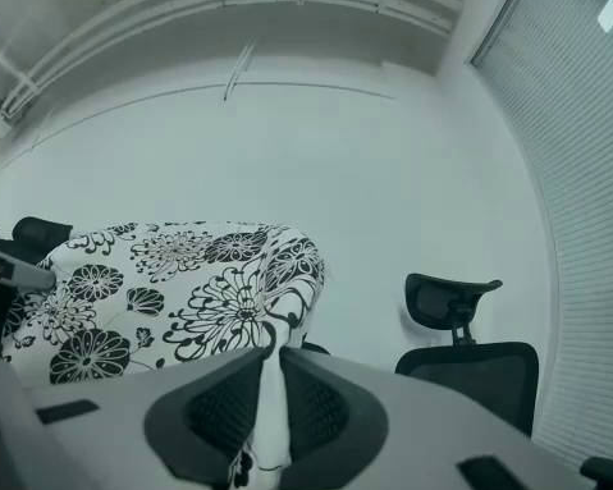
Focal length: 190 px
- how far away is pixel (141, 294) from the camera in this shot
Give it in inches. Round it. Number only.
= 6
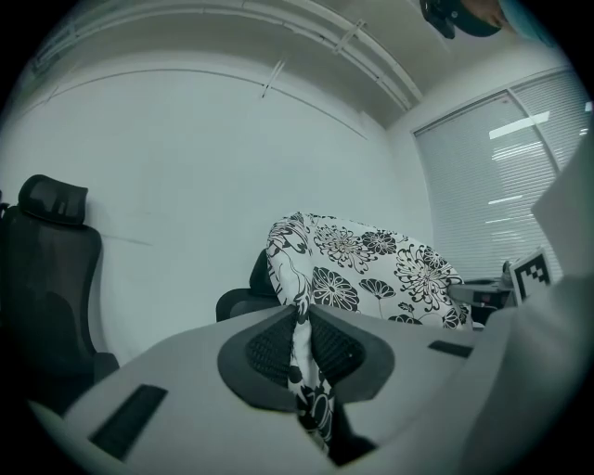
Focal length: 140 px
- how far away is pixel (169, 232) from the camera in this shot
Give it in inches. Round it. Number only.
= 6
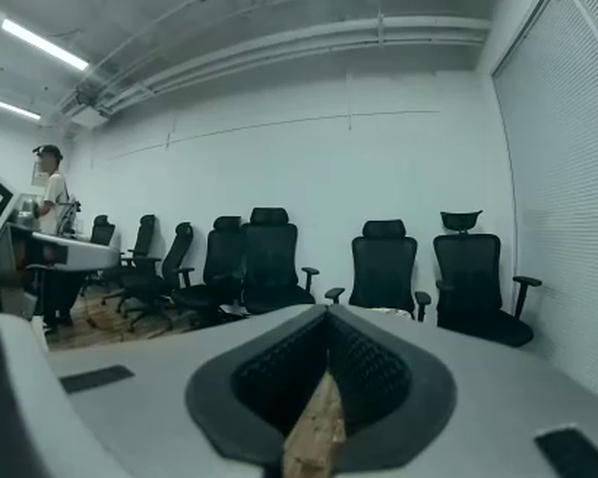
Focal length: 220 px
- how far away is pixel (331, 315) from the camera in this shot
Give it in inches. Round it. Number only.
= 4
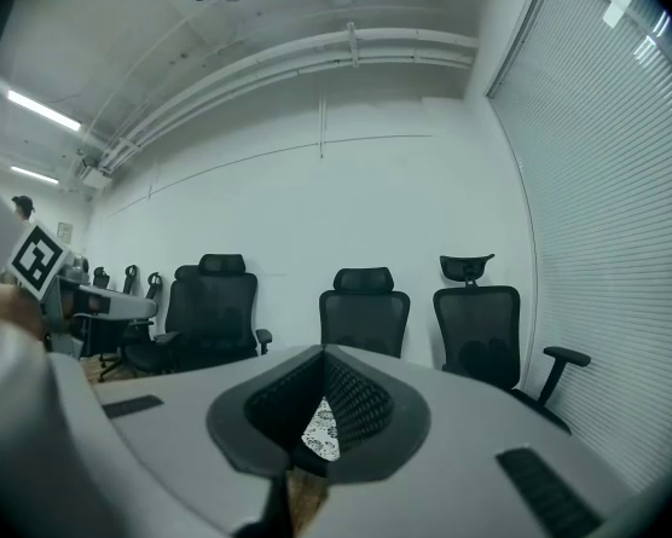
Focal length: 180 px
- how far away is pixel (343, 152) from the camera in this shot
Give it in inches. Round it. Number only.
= 49
